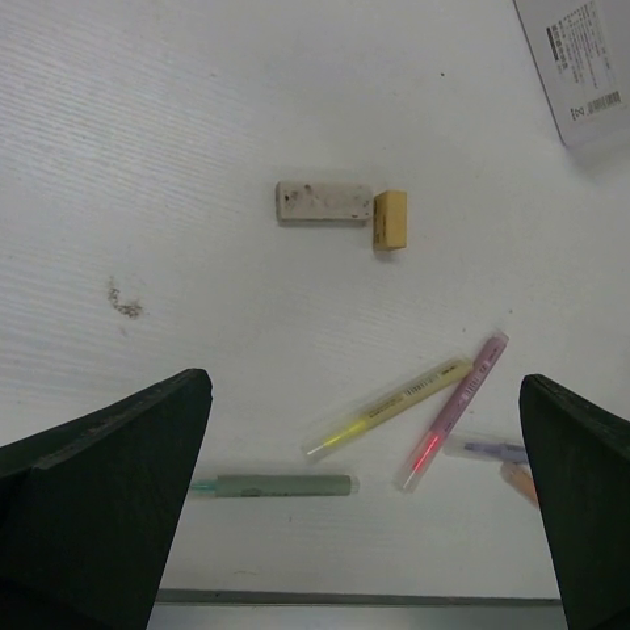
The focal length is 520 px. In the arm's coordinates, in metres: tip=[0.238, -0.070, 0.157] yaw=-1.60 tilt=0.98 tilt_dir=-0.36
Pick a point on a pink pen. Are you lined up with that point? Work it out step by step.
Pink pen: pixel (407, 479)
Spot straight below the gripper: (256, 357)
Offset right in the image ~ 0.092 m
Offset up in the image ~ -0.077 m
Image right, in the arm's axes = (cos(yaw), sin(yaw)) = (cos(-1.60), sin(-1.60)) = (-0.029, -1.000)
Image up, in the arm's axes = (-sin(yaw), cos(yaw)) = (1.000, -0.029)
Move = offset right * image right + offset up * image up = 0.092 * (-0.029, -1.000) + (-0.077) * (1.000, -0.029) = (-0.080, -0.090) m
Target = tip + move = (0.238, -0.070) + (-0.080, -0.090) = (0.158, -0.160) m
Length of the move = sqrt((-0.080)**2 + (-0.090)**2) = 0.120 m
Lined up (within 0.02 m)? 0.120 >= 0.02, so no
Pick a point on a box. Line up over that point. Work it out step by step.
Box: pixel (617, 62)
Spot straight below the gripper: (256, 357)
Offset right in the image ~ 0.206 m
Offset up in the image ~ 0.181 m
Image right, in the arm's axes = (cos(yaw), sin(yaw)) = (cos(-1.60), sin(-1.60)) = (-0.029, -1.000)
Image up, in the arm's axes = (-sin(yaw), cos(yaw)) = (1.000, -0.029)
Move = offset right * image right + offset up * image up = 0.206 * (-0.029, -1.000) + 0.181 * (1.000, -0.029) = (0.175, -0.211) m
Target = tip + move = (0.238, -0.070) + (0.175, -0.211) = (0.413, -0.281) m
Length of the move = sqrt(0.175**2 + (-0.211)**2) = 0.274 m
Lined up already (within 0.02 m)? 0.274 >= 0.02, so no
